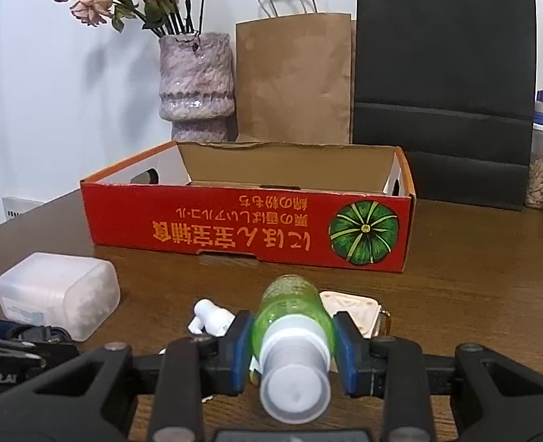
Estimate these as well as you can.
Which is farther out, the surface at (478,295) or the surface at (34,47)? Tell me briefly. The surface at (34,47), it's more distant.
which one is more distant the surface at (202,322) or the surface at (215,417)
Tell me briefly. The surface at (202,322) is further.
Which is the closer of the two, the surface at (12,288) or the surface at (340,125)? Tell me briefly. The surface at (12,288) is closer.
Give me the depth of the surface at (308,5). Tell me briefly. Estimated at 62 centimeters.
